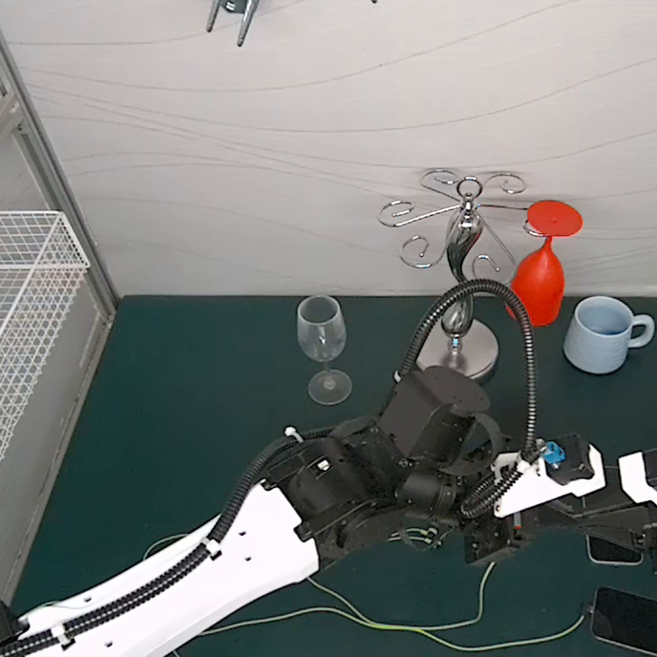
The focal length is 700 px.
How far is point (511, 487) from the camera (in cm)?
53.5
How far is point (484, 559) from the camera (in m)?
0.586
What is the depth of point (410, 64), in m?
0.933
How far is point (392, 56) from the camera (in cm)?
92.6
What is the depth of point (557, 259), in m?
0.986
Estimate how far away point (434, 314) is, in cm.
49.8
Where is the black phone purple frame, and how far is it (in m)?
(625, 616), 0.875 m
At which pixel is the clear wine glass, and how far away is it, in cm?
(320, 321), 99.0 cm
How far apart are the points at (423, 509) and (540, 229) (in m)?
0.494
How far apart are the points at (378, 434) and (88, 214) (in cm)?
82.5
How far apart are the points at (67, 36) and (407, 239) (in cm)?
51.7
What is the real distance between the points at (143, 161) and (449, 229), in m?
0.474
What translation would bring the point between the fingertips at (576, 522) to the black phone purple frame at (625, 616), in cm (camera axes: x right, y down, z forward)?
11.3, 16.9, 23.0
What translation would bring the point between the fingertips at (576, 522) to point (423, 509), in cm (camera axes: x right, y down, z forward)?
-14.2, -3.1, -8.8
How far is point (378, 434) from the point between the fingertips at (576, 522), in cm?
22.8
